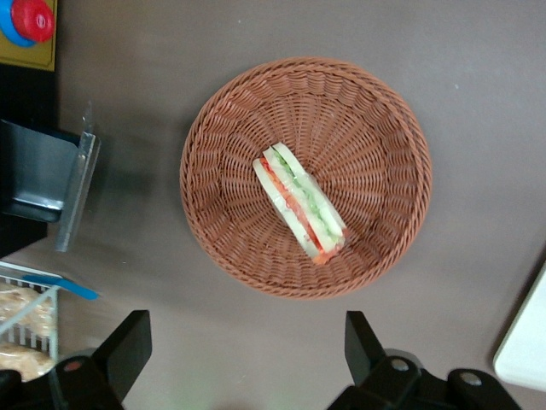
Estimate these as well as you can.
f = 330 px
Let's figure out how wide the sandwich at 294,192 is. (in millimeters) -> 50 millimeters
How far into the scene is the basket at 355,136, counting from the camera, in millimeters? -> 400 millimeters
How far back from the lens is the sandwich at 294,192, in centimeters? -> 36.2 centimeters
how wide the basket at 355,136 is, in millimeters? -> 289 millimeters
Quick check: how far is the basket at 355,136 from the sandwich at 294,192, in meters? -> 0.110 meters
